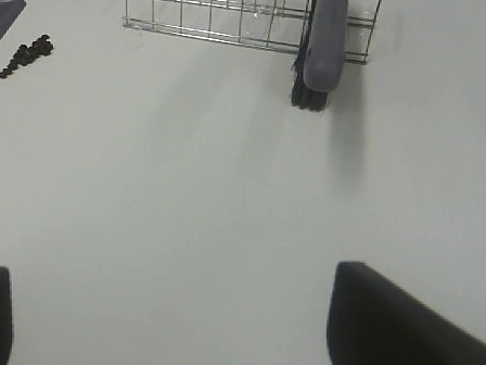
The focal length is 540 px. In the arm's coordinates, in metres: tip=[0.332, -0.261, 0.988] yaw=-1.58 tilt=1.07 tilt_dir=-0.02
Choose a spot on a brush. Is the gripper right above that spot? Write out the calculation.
Brush: at (323, 26)
Going straight down, the gripper lands: below the picture
Gap right in the picture ~ 0.132 m
Gap up in the picture ~ 0.307 m
Picture right, in the arm's axes = (cos(yaw), sin(yaw)) = (cos(-1.58), sin(-1.58)) = (-0.009, -1.000)
Picture up, in the arm's axes = (-sin(yaw), cos(yaw)) = (1.000, -0.009)
Move = gap right * picture right + gap up * picture up = 0.132 * (-0.009, -1.000) + 0.307 * (1.000, -0.009) = (0.306, -0.135) m
New position = tip + move = (0.332, -0.261) + (0.306, -0.135) = (0.638, -0.396) m
Length of the move = sqrt(0.306**2 + (-0.135)**2) = 0.334 m
Lined up (within 0.02 m)? 0.334 >= 0.02, so no
